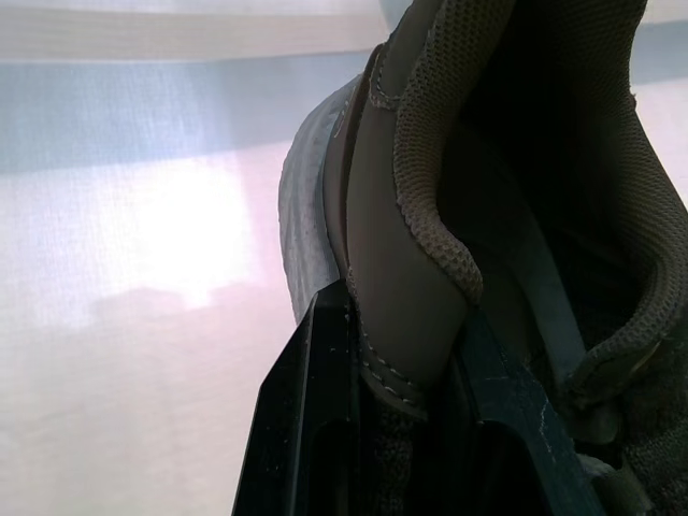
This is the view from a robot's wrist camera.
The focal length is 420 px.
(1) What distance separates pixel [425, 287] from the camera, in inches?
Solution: It's roughly 2.4 in from the lens.
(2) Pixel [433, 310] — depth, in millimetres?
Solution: Maybe 62 mm.
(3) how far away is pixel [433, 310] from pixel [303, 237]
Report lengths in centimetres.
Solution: Around 5.3 cm, point to point.
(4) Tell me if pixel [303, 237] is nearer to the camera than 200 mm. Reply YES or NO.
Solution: YES
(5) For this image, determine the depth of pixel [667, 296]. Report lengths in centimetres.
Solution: 7.5 cm or so.
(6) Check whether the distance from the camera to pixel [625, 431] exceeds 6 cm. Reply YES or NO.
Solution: YES
